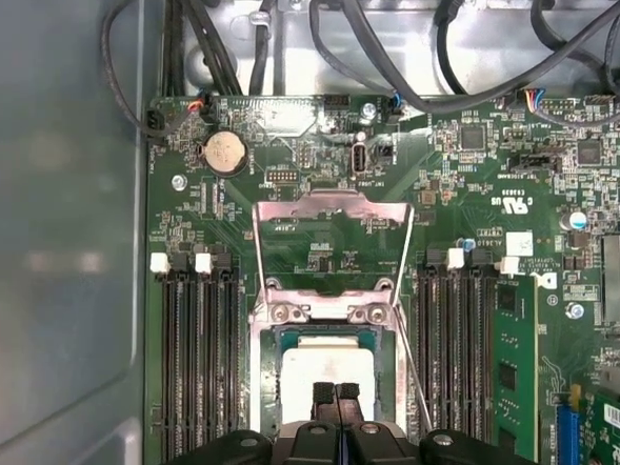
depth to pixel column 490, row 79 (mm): 223
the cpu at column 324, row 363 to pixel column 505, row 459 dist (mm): 105
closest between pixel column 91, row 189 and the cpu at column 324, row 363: pixel column 91, row 189
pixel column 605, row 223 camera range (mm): 203
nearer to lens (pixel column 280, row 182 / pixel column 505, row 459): pixel column 505, row 459
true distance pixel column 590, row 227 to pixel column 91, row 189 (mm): 228
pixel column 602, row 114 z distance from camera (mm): 207
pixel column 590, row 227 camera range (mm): 204
